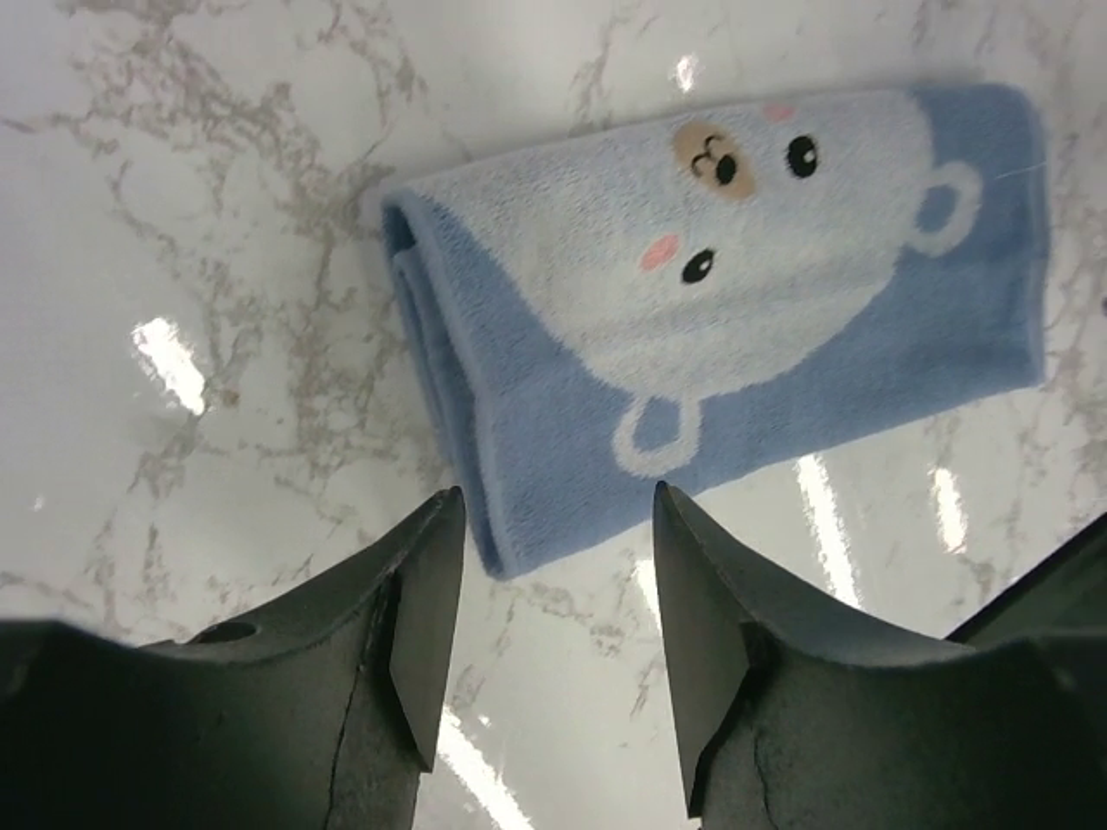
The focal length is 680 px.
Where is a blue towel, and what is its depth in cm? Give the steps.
Pixel: (701, 298)
Edges: (688, 114), (792, 455)
Span in pixels = √((792 - 688)² + (455 - 114)²) = 357 px
Physical span ≈ 13.5 cm
Distance from the camera = focal length · physical span / span in pixels = 680 · 13.5 / 357 = 25.7 cm
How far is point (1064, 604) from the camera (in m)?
0.409
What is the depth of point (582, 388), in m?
0.222
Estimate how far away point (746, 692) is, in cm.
7.2
